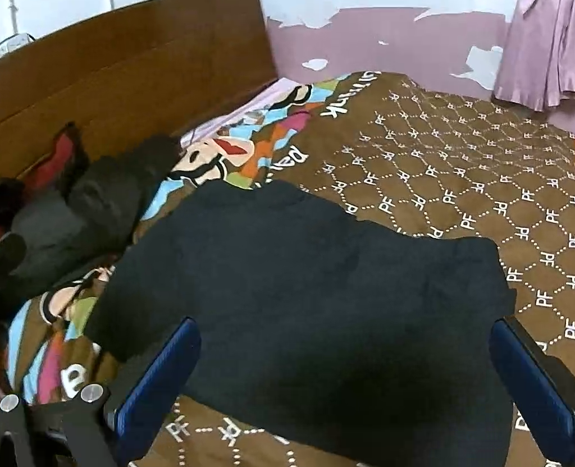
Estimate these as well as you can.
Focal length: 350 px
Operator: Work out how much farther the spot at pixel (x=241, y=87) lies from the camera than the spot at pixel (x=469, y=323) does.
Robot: Just about 1.005 metres.
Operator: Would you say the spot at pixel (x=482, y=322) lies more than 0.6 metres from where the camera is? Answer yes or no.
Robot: No
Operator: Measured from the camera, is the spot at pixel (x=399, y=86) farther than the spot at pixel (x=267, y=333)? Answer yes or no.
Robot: Yes
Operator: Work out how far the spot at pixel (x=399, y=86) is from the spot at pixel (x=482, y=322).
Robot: Looks like 0.861 metres.
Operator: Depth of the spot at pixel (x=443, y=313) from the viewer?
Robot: About 0.336 metres from the camera.
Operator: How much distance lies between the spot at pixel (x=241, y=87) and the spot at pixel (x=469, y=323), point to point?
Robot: The distance is about 1.284 metres.
